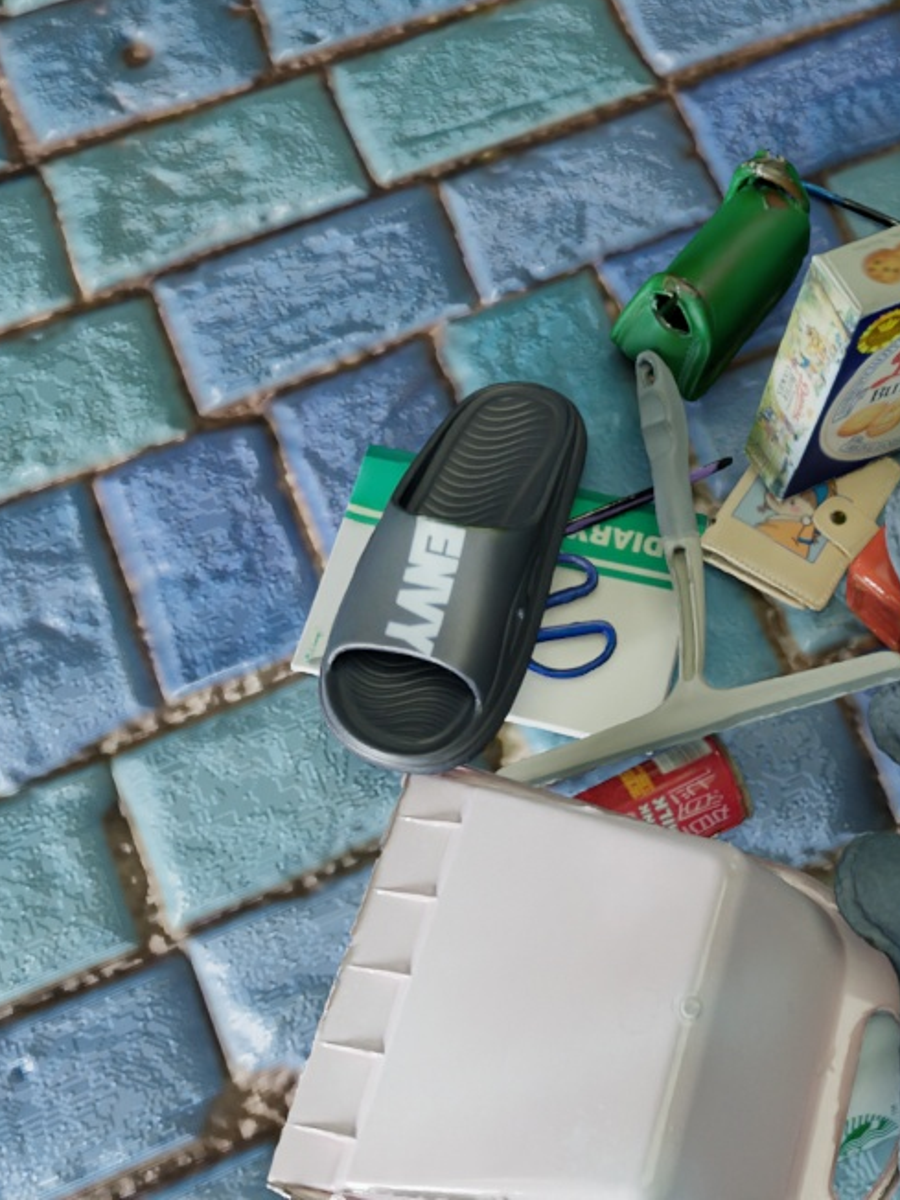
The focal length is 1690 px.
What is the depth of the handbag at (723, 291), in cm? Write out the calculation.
Endpoints: (788, 161), (629, 359)
Physical span ~ 15.0 cm
Span in the image = sqrt((788 - 629)**2 + (359 - 161)**2) = 254 px
Distance = focal length * physical span / span in the image = 1690 * 15.0 / 254 = 99.8 cm
